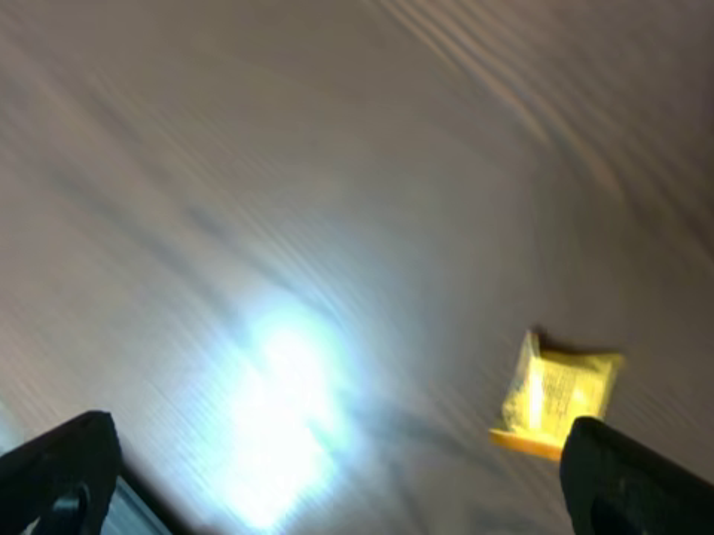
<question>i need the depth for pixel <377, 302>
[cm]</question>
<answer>33.7cm</answer>
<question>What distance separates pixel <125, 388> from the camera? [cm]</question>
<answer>37.5cm</answer>
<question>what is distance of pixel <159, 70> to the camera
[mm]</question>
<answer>363mm</answer>
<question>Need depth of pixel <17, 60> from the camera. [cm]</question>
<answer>38.6cm</answer>
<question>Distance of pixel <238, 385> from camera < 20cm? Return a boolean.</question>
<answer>false</answer>
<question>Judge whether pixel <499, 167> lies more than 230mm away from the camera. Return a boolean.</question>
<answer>true</answer>
